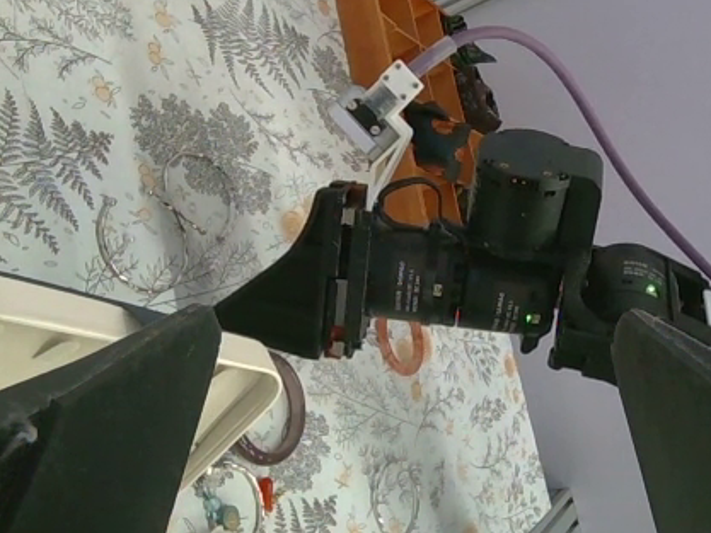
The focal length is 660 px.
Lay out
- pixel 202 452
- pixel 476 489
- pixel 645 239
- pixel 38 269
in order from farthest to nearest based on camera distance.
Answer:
pixel 645 239 → pixel 476 489 → pixel 38 269 → pixel 202 452

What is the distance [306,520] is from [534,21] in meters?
0.759

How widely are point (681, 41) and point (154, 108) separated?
69.7 cm

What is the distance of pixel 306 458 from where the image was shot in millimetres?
492

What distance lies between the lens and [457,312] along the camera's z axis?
0.383 m

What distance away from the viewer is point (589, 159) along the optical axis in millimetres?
343

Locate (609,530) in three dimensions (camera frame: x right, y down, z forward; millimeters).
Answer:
(350, 365, 894)

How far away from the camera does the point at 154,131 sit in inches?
17.81

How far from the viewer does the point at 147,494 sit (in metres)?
0.121

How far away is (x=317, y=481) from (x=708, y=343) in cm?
29.0

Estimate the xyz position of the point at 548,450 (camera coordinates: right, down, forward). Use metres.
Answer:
(0.273, 0.261, 0.928)

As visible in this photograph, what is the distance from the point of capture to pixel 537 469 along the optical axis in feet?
2.777

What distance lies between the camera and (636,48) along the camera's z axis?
85.2cm

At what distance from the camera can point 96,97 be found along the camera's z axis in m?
0.420

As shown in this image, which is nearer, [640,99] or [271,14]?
[271,14]

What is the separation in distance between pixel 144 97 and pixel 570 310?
0.308 m

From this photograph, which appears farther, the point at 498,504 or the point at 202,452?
the point at 498,504

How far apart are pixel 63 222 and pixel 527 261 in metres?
0.257

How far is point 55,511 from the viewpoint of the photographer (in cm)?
9.3

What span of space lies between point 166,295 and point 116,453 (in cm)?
32.7

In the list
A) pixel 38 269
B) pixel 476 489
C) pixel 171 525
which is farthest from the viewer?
pixel 476 489

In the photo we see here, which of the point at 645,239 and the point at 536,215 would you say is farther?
the point at 645,239

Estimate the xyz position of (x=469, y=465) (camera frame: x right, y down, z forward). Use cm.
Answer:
(12.1, 20.9, 69.6)
